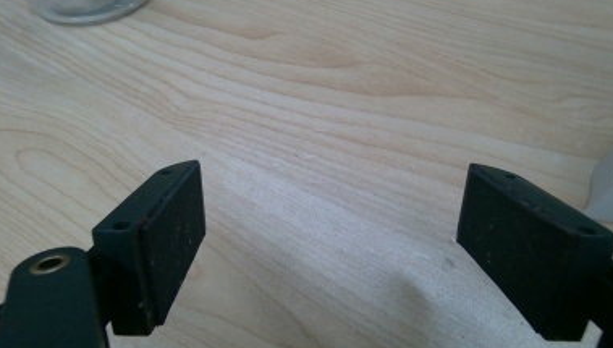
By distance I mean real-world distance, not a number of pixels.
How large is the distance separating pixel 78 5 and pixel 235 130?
127 mm

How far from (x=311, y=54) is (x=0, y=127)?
153 millimetres

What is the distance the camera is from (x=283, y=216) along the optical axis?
13.4 cm

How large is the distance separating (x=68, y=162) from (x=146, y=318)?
4.46 inches

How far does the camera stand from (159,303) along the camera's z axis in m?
0.07

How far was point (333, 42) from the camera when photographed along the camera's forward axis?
193mm

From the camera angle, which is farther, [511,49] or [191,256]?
[511,49]

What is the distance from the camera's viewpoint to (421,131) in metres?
0.16

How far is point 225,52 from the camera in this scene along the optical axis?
7.41 inches

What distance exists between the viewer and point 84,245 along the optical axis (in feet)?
0.42

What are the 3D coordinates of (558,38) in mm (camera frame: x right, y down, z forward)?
(140, -75, 194)

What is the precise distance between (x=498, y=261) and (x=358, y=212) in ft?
0.19

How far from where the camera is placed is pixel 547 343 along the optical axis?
11.0 centimetres

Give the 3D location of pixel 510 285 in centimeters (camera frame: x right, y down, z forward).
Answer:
(4.5, 2.5, 7.9)

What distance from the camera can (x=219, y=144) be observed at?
6.03 inches

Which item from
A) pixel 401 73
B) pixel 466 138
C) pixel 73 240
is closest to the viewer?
pixel 73 240

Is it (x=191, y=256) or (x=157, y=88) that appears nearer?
(x=191, y=256)

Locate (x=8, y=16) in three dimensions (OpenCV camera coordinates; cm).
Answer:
(-18.1, -9.5, 20.9)

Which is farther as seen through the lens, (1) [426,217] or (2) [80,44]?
(2) [80,44]

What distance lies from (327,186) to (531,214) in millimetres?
79

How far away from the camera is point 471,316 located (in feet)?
0.37

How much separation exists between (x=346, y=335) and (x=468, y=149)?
3.66 inches

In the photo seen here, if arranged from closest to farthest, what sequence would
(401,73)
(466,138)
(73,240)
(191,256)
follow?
(191,256), (73,240), (466,138), (401,73)
